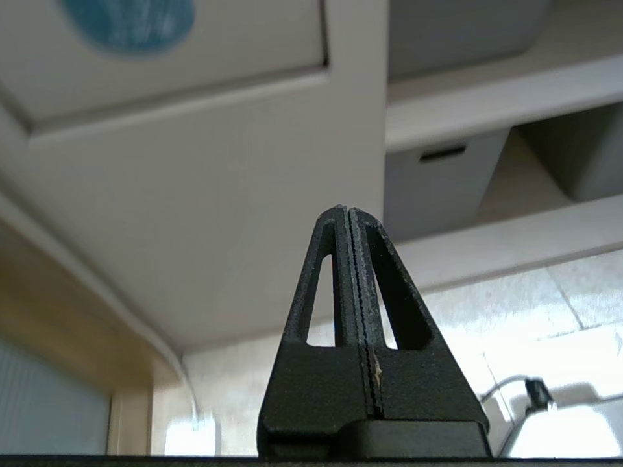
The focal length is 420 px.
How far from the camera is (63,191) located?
445 millimetres

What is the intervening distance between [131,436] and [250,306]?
1.023ft

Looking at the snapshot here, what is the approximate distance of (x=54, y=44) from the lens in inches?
13.15

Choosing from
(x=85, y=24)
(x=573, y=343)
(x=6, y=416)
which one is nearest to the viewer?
(x=85, y=24)

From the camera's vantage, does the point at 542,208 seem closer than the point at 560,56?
No

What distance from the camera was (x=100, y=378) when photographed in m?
0.662

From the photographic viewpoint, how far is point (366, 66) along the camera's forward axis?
1.320 ft

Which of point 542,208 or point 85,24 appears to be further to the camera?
point 542,208

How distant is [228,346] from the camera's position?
0.844 metres

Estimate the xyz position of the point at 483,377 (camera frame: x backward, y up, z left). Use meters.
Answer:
(-0.752, -0.261, -0.309)

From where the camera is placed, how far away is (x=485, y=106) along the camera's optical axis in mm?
529

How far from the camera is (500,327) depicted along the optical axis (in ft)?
2.625

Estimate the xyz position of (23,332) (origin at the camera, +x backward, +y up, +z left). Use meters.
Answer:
(-0.515, -0.123, 0.358)

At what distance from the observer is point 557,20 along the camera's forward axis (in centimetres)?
61.6

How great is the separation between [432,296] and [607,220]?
39.8 centimetres

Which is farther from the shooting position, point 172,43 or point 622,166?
point 622,166

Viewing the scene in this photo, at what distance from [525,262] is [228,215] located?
62.2cm

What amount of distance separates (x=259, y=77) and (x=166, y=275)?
0.332 metres

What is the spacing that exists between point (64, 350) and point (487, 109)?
65.0 centimetres

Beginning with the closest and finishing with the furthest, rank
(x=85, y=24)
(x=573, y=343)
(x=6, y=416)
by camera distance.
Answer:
(x=85, y=24) → (x=6, y=416) → (x=573, y=343)

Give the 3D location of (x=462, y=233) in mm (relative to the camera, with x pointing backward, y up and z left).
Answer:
(-887, -1, -318)

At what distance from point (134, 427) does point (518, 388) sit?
27.02 inches

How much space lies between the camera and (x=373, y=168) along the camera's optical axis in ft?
1.690
